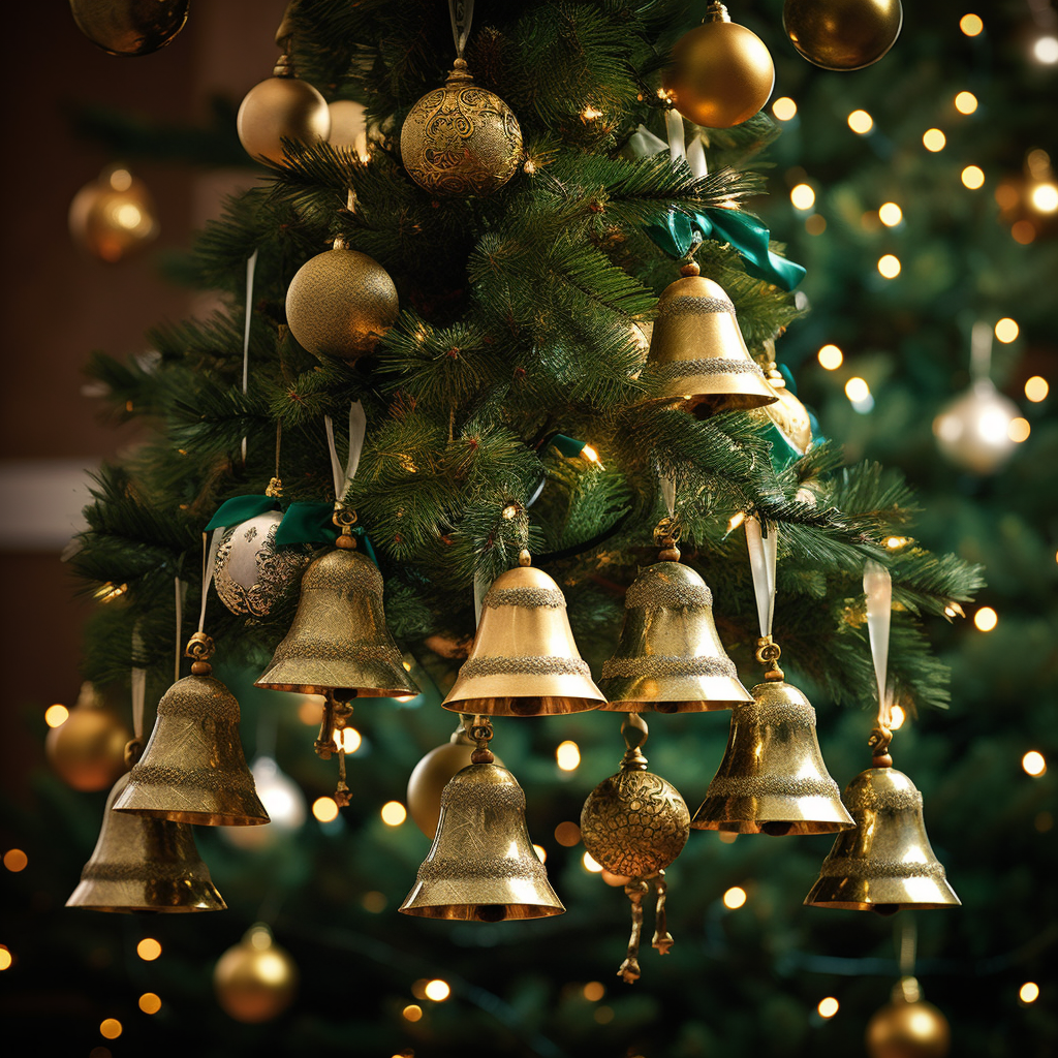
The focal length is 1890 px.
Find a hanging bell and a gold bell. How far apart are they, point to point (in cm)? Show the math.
Hanging bell: pixel (483, 852), depth ≈ 93.8 cm
Gold bell: pixel (194, 755), depth ≈ 95.3 cm
Gap across the image ≈ 15.2 cm
Depth gap = 95.3 - 93.8 = 1.5 cm
Total distance = √(gap across the image² + depth gap²) = √(15.2² + 1.5²) = 15.3 cm
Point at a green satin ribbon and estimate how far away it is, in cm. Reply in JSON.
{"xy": [729, 232], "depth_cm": 105.2}
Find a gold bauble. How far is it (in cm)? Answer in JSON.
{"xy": [460, 138], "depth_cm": 92.1}
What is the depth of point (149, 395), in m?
1.26
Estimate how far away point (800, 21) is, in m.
1.05
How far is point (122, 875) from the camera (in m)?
1.04
